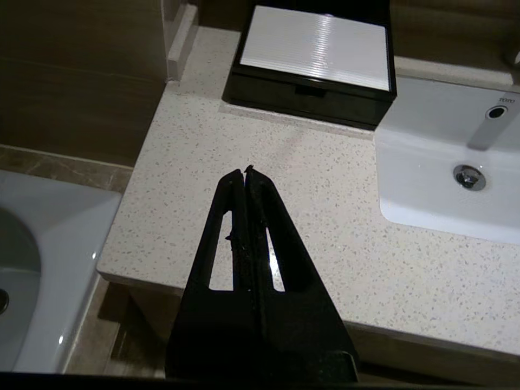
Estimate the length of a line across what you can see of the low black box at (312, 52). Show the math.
Physical size ≈ 21.6 cm
Endpoints: (239, 39), (394, 68)
Size in pixels = √((394 - 239)² + (68 - 39)²) = 158 px
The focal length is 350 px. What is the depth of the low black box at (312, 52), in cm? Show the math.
Distance from the camera = focal length · physical size / size in pixels = 350 · 21.6 / 158 = 47.8 cm
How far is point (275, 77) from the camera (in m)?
0.464
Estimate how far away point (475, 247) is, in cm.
41.5
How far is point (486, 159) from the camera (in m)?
0.671
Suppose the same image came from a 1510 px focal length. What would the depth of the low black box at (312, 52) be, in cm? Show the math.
Distance from the camera = focal length · physical size / size in pixels = 1510 · 21.6 / 158 = 206.4 cm
